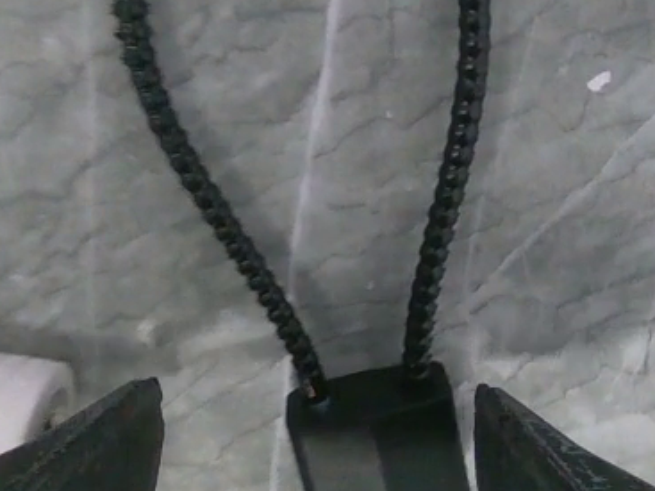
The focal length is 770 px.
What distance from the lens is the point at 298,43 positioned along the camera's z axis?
136 mm

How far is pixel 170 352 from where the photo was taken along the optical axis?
160mm

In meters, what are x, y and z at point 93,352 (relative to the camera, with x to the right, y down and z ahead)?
(-0.048, 0.022, 0.159)

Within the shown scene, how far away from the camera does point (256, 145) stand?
0.143 metres

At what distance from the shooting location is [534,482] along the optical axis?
0.098 m

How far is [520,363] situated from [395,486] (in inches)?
1.49

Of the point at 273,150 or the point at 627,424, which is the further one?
the point at 627,424

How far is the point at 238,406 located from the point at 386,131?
67 mm

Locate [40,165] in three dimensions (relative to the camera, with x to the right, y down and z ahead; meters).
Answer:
(-0.053, -0.015, 0.144)

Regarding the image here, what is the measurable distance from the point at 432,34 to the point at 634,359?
0.081 m

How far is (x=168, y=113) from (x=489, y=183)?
60 mm

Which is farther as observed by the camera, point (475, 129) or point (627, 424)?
point (627, 424)

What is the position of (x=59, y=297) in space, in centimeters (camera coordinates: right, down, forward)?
(-5.3, 1.0, 15.5)

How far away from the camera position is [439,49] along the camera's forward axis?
0.137 m

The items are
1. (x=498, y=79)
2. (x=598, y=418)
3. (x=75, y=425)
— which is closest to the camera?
(x=75, y=425)

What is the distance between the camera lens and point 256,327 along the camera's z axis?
158mm

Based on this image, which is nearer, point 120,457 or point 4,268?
point 120,457

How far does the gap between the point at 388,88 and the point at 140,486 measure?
8.3 cm

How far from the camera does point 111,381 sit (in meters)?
0.162

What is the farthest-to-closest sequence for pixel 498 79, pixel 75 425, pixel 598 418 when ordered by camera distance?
pixel 598 418 > pixel 498 79 > pixel 75 425

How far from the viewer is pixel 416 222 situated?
14.9cm

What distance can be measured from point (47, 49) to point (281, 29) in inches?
1.59

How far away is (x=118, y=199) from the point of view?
0.147 m
